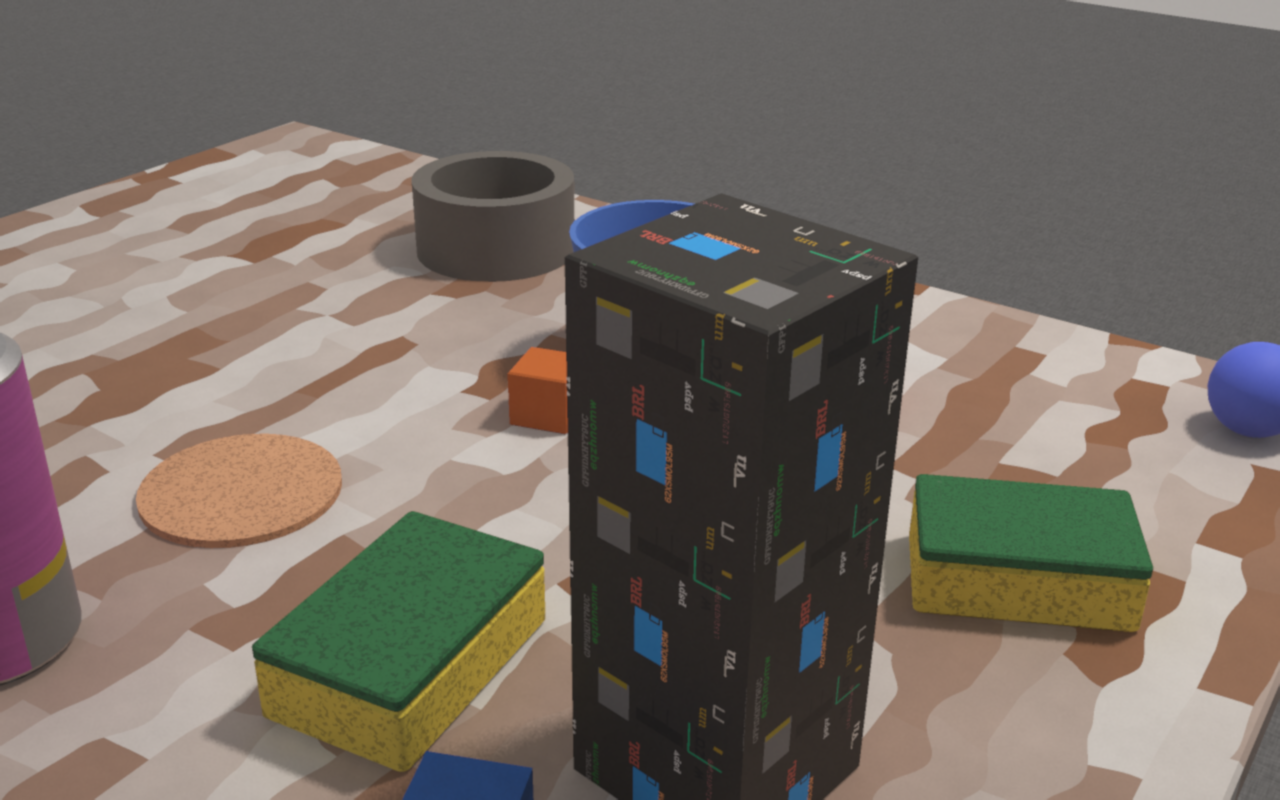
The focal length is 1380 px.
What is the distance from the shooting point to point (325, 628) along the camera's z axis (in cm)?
48.5

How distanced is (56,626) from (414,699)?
151 millimetres

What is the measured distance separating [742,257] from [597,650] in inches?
5.44

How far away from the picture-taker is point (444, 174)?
2.850 ft

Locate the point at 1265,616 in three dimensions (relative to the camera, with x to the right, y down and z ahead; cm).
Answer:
(25.0, 8.6, 55.1)

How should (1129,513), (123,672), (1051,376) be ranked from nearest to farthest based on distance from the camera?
1. (123,672)
2. (1129,513)
3. (1051,376)

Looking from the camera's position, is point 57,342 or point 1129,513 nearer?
point 1129,513

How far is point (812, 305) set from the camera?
0.353 metres

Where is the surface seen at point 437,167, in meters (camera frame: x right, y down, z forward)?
(-0.127, -0.146, 0.864)

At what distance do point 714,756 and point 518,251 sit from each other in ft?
1.518

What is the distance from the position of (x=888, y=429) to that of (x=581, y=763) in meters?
0.160

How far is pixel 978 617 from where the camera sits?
0.547 meters

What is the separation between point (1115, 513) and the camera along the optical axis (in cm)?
55.8

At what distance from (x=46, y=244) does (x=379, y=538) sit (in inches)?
18.17

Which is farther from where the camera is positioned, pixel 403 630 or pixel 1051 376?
pixel 1051 376

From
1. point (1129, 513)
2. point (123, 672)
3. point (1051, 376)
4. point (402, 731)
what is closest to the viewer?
point (402, 731)

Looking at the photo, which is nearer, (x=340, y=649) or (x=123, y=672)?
(x=340, y=649)

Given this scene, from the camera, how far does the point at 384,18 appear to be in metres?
4.488

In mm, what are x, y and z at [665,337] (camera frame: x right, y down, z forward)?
(7, -16, 364)

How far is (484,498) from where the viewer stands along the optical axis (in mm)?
621

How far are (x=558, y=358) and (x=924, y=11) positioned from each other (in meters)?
4.293

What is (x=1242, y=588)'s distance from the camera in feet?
1.862

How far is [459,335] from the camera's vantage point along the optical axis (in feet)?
2.510
